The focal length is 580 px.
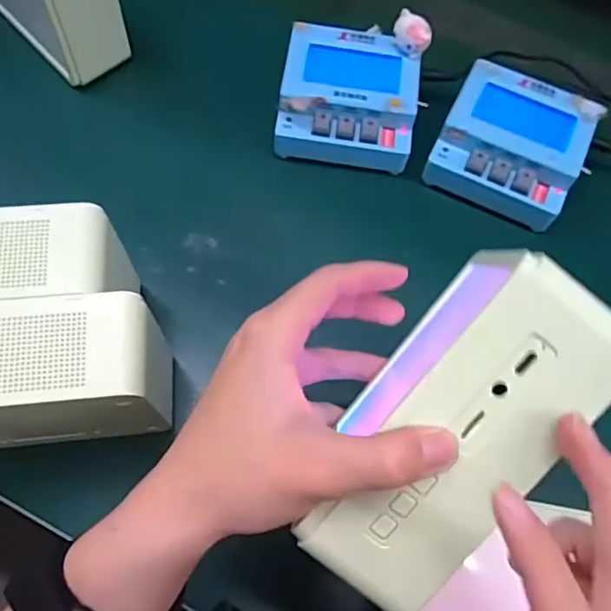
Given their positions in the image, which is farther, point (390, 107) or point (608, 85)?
point (608, 85)

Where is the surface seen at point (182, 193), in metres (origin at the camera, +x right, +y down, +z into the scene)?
(-0.097, -0.089, 0.456)

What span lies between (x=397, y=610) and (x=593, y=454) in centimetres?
9.0

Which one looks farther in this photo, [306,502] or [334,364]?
[334,364]

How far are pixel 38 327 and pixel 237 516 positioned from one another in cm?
14.2

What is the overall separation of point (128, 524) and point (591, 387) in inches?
6.87

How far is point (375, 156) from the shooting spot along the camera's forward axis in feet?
1.437

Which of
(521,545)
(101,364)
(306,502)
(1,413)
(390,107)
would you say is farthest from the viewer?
(390,107)

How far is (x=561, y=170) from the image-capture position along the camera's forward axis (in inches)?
15.95

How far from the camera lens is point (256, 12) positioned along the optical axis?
52.6cm

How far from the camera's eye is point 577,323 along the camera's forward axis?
7.68 inches

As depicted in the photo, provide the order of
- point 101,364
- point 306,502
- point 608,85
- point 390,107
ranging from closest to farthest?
point 306,502 < point 101,364 < point 390,107 < point 608,85

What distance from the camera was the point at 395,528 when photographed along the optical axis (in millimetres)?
209

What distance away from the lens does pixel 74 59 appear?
442 mm

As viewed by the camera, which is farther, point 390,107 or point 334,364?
point 390,107

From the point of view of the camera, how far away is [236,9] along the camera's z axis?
524 millimetres

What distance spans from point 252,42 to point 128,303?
1.076 feet

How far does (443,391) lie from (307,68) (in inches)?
12.30

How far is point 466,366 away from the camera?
0.202 meters

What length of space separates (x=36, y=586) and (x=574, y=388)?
0.691ft

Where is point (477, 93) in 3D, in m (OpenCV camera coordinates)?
(0.129, -0.159, 0.430)

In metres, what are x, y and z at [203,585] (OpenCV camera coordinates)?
(-0.060, 0.165, 0.339)

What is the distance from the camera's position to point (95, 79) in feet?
1.536
